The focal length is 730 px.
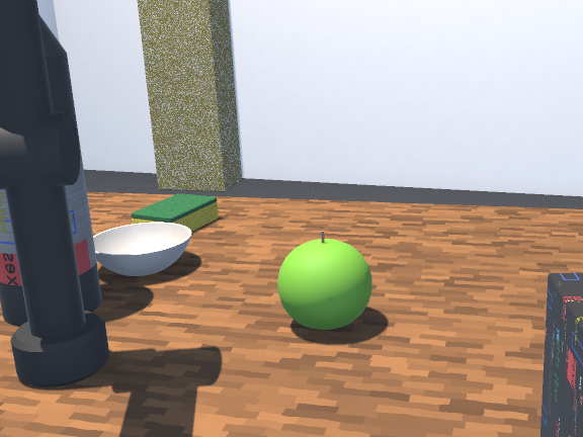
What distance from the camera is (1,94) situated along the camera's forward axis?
50.2 cm

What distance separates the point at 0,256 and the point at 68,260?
0.429 feet

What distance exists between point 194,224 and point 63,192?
1.190 ft

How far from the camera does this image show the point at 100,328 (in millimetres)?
570

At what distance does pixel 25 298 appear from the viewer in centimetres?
55.1

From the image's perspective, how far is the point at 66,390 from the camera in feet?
1.793

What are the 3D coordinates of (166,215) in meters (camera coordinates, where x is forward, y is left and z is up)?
(0.865, 0.147, 0.003)

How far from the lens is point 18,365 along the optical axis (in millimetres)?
555

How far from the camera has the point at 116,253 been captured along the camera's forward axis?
2.635 feet

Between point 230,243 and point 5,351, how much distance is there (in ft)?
0.970

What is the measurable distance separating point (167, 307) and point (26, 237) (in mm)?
182

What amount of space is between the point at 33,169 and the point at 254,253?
1.101 feet

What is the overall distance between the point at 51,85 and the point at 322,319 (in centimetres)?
29.7

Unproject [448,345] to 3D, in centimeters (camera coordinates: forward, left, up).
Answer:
(57.4, -12.5, -10.1)

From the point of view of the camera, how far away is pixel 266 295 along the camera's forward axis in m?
0.693

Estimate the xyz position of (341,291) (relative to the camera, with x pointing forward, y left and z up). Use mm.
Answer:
(577, -40, -58)

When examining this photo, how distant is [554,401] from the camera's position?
11.45 inches

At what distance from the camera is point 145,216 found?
0.875 metres
